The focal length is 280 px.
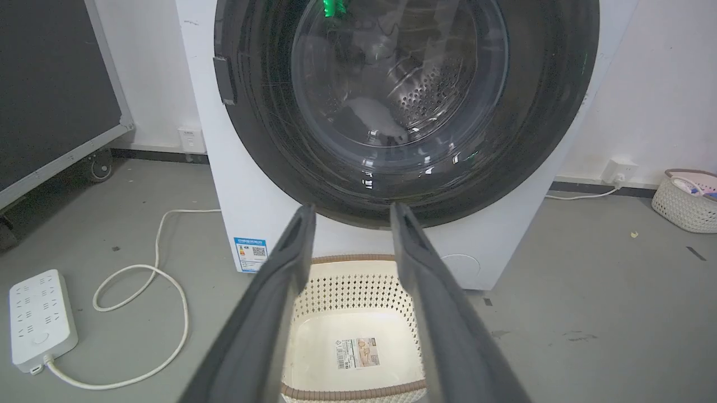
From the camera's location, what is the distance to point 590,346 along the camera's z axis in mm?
571

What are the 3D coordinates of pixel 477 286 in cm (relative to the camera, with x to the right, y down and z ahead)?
(28.7, 21.6, 64.1)

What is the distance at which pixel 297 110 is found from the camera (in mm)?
427

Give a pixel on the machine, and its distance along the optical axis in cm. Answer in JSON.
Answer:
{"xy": [246, 213], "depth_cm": 54.2}

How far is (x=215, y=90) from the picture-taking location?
40.4 cm

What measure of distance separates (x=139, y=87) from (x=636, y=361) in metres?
1.64

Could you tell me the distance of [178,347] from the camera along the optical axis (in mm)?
520

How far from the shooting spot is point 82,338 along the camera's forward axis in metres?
0.52

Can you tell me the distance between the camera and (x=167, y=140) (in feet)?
3.55

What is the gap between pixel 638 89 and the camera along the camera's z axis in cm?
87.6

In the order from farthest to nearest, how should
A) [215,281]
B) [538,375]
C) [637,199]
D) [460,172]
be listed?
[637,199] > [215,281] > [538,375] > [460,172]

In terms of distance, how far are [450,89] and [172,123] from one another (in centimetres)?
106.2

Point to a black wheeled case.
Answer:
(51, 83)

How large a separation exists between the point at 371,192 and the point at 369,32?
9.54 inches

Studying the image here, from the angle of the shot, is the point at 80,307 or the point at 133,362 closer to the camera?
the point at 133,362

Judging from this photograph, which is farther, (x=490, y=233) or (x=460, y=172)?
(x=490, y=233)

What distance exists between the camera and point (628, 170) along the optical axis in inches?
39.71

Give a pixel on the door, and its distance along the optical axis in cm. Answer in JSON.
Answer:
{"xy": [538, 111], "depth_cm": 35.7}

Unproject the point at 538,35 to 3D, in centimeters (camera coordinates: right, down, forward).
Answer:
(22.2, -19.6, 32.0)

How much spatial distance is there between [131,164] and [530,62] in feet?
4.55
